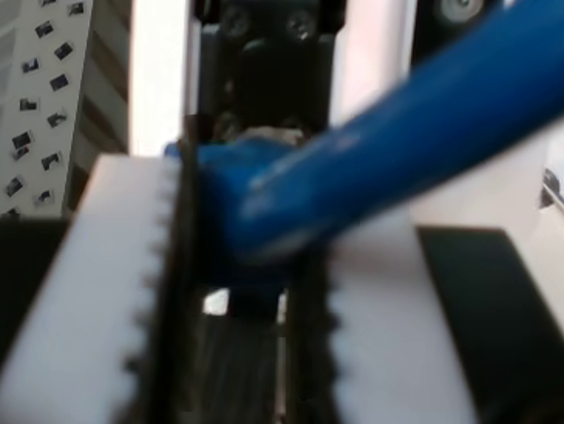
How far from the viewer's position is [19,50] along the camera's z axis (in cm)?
332.8

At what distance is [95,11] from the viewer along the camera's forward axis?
3.40 m

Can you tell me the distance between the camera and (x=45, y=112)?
10.963ft

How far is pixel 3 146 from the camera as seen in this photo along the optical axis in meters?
3.34

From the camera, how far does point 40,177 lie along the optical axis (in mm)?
3348

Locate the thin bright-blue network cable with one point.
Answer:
[510, 50]

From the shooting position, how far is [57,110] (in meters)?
3.34
